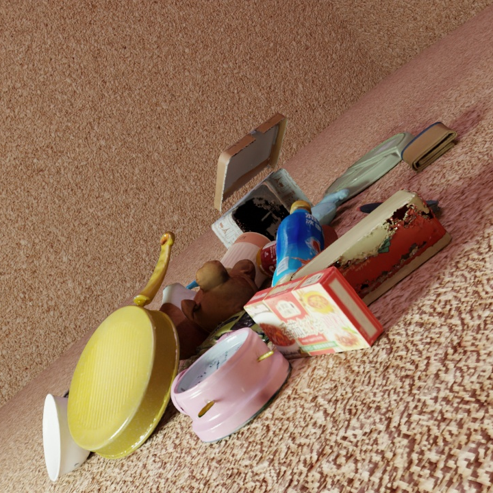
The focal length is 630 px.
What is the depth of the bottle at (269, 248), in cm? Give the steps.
Endpoints: (256, 266), (331, 226)
Real span ≈ 13.0 cm
Apparent span = √((331 − 256)² + (266 − 226)²) = 85 px
Depth = focal length × real span ÷ apparent span = 630 × 13.0 ÷ 85 = 96.4 cm
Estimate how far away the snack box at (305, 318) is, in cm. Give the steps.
Endpoints: (244, 306), (382, 330)
Real span ≈ 13.5 cm
Apparent span = √((382 − 244)² + (330 − 306)²) = 140 px
Depth = focal length × real span ÷ apparent span = 630 × 13.5 ÷ 140 = 60.8 cm
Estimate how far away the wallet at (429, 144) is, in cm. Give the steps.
Endpoints: (406, 162), (450, 128)
Real span ≈ 9.2 cm
Apparent span = √((450 − 406)² + (162 − 128)²) = 56 px
Depth = focal length × real span ÷ apparent span = 630 × 9.2 ÷ 56 = 103.5 cm
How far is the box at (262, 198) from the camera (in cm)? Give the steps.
Endpoints: (271, 118), (271, 240)
Real span ≈ 22.6 cm
Apparent span = 240 − 118 = 122 px
Depth = focal length × real span ÷ apparent span = 630 × 22.6 ÷ 122 = 116.7 cm
